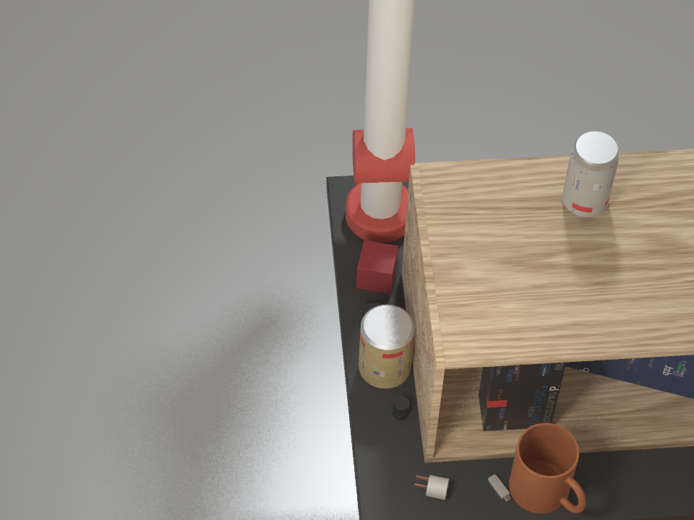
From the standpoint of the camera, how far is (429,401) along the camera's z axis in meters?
2.248

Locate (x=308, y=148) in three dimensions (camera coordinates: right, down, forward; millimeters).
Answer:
(-77, -223, 3448)

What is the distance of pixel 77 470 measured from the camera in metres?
3.021

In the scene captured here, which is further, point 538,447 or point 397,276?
point 397,276

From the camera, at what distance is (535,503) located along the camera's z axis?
229.3 centimetres

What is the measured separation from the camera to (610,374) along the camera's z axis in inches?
95.24

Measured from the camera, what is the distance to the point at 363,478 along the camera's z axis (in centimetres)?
233.9

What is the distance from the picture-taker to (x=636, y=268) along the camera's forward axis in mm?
2240

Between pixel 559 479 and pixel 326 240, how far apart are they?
1.169 m

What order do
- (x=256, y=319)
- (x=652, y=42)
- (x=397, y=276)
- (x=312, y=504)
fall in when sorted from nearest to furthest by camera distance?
(x=397, y=276)
(x=312, y=504)
(x=256, y=319)
(x=652, y=42)

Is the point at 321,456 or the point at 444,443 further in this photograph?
the point at 321,456

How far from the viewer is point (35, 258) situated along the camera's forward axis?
327.9 centimetres

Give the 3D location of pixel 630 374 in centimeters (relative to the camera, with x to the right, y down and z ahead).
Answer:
(39.4, 16.0, 240.5)

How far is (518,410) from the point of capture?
7.652ft

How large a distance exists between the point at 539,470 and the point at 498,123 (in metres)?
1.279

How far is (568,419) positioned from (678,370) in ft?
0.539

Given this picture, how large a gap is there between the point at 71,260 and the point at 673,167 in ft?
4.443
